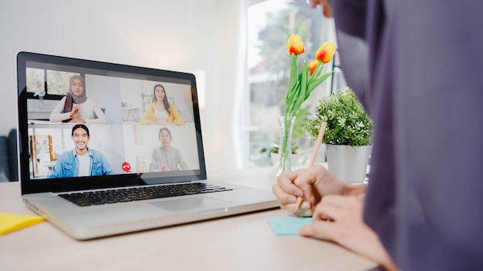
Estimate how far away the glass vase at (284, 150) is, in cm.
102.1
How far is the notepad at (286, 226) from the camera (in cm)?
60.5
